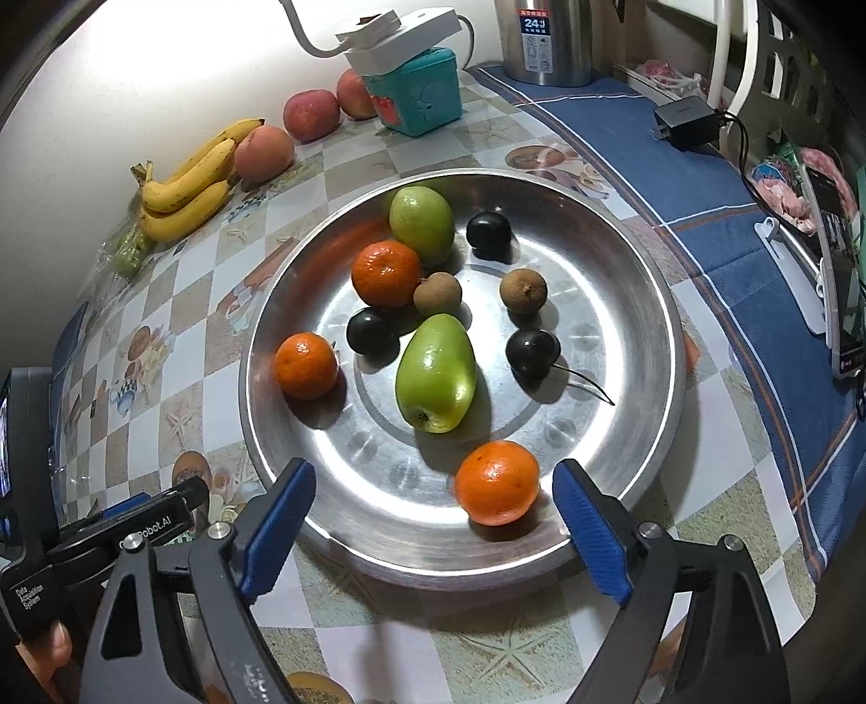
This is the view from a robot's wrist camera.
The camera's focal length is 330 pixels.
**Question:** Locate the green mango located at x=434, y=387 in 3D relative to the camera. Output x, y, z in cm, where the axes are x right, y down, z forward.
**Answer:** (0.1, 0.6, 13.8)

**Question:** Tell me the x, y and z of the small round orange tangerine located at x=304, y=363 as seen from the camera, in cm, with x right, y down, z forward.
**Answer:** (-6.5, -0.5, 16.2)

